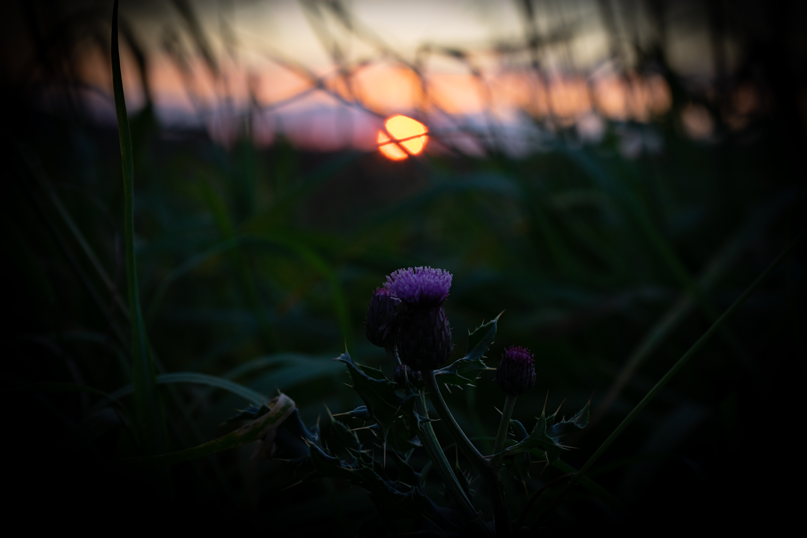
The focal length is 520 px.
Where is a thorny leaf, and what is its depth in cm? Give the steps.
Position in the image: (374, 393)
Edge pixels: (346, 352), (394, 421)
Size in pixels = √((394 − 346)² + (421 − 352)²) = 84 px
Actual size ≈ 1.9 cm
Depth = focal length × actual size / size in pixels = 520 × 1.9 / 84 = 11.8 cm
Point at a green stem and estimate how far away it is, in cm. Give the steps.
Position in the image: (504, 429)
Edge pixels: (494, 468), (512, 394)
Size in pixels = √((512 − 494)² + (468 − 394)²) = 76 px
Actual size ≈ 1.7 cm
Depth = focal length × actual size / size in pixels = 520 × 1.7 / 76 = 11.6 cm
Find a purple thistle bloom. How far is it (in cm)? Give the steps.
Position in the image: (420, 286)
Edge pixels: (384, 284), (450, 286)
Size in pixels = √((450 − 384)² + (286 − 284)²) = 66 px
Actual size ≈ 1.5 cm
Depth = focal length × actual size / size in pixels = 520 × 1.5 / 66 = 11.8 cm
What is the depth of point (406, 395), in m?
0.117
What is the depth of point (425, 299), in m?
0.116
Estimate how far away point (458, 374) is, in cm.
12.1
